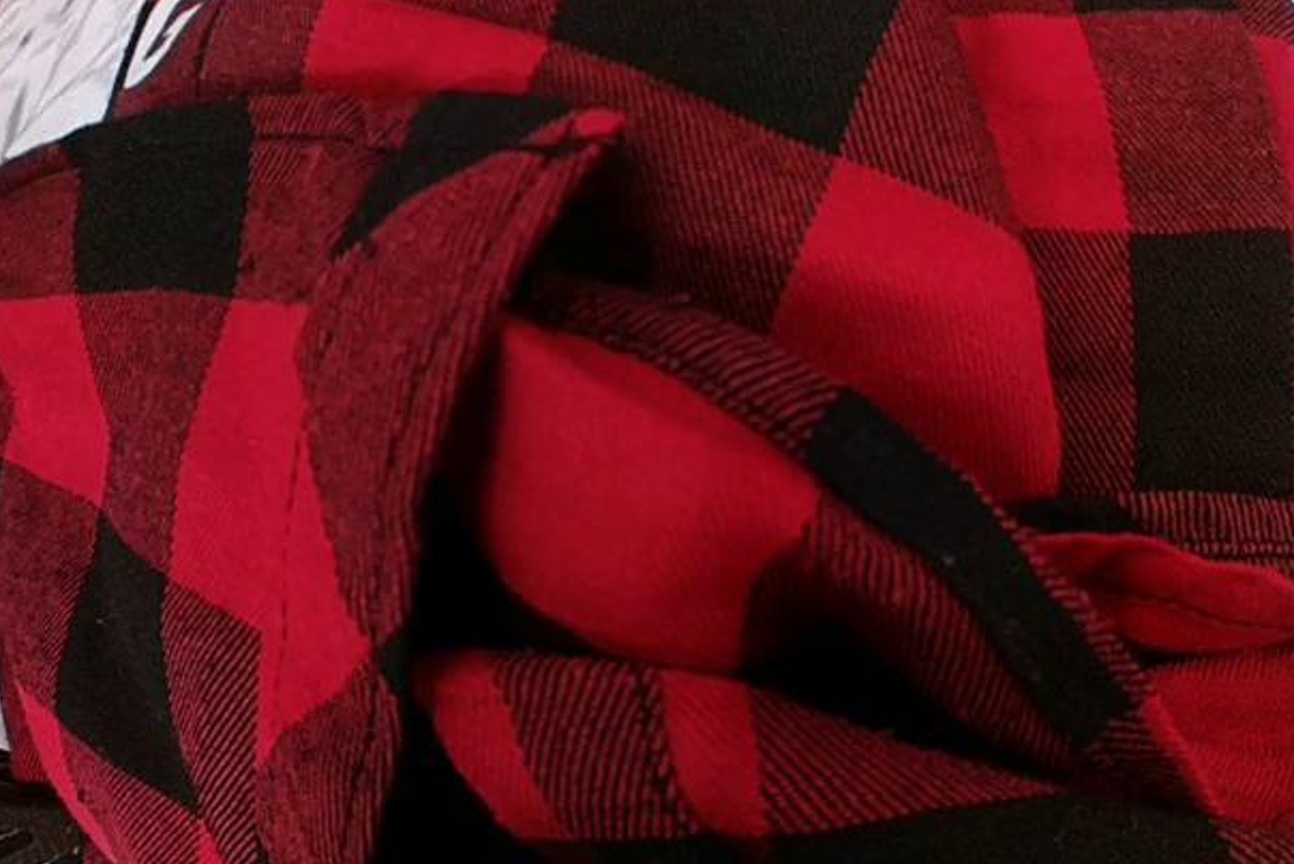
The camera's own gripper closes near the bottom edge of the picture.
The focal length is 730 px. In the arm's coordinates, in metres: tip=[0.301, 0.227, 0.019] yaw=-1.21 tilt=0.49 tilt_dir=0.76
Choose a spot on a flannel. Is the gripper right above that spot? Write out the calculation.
Flannel: at (738, 489)
Going straight down, the gripper lands at: (674, 861)
Error right in the picture ≈ 0.013 m
Error up in the picture ≈ 0.052 m
Picture right, in the arm's axes = (cos(yaw), sin(yaw)) = (cos(-1.21), sin(-1.21)) = (0.353, -0.936)
Picture up, in the arm's axes = (-sin(yaw), cos(yaw)) = (0.936, 0.353)
Move = error right × picture right + error up × picture up = 0.013 × (0.353, -0.936) + 0.052 × (0.936, 0.353) = (0.053, 0.006) m
Goal = tip + move = (0.301, 0.227) + (0.053, 0.006) = (0.354, 0.233) m
Length of the move = √(0.053² + 0.006²) = 0.053 m
Lined up (within 0.02 m)? 0.053 ≥ 0.02, so no
